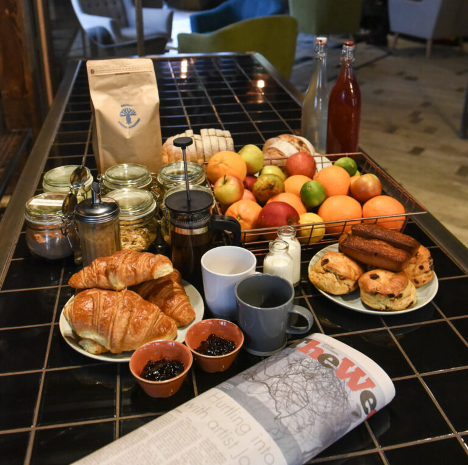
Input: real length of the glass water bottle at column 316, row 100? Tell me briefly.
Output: Estimated 1 foot.
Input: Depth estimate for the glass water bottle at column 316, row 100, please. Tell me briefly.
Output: Depth: 6 feet.
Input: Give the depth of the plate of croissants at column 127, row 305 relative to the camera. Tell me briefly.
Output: About 4 feet from the camera.
